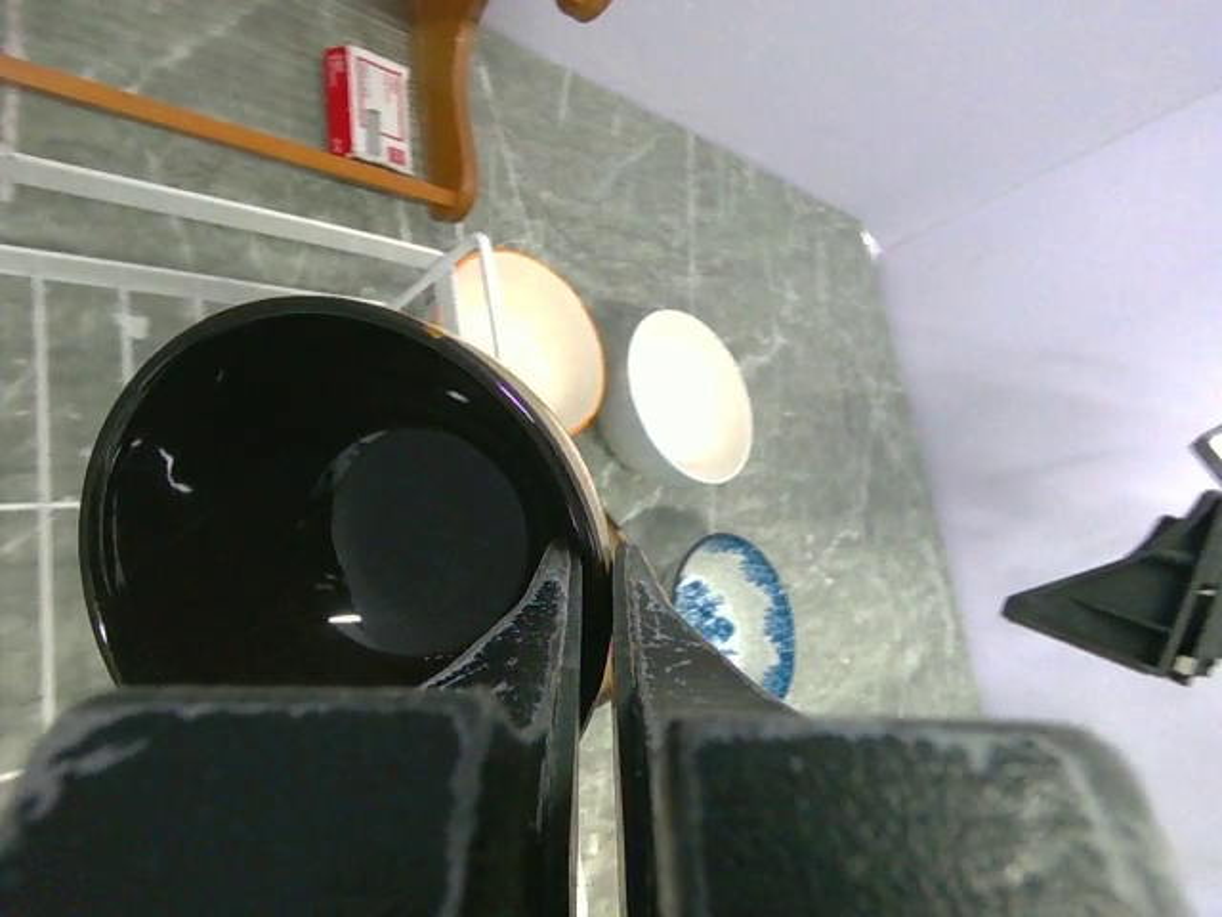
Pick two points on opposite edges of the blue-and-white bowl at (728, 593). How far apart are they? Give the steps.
Physical size ≈ 9.8 cm
Opposite edges: (688, 552), (793, 650)
Size in pixels = sqrt((793 - 688)^2 + (650 - 552)^2) = 144 px
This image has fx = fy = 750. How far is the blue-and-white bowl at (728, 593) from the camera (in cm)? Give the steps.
Depth = focal length * physical size / size in pixels = 750 * 9.8 / 144 = 51.0 cm
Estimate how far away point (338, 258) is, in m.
0.404
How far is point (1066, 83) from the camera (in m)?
0.685
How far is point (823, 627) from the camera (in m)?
0.629
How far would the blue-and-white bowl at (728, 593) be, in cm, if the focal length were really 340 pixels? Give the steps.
Depth = focal length * physical size / size in pixels = 340 * 9.8 / 144 = 23.1 cm
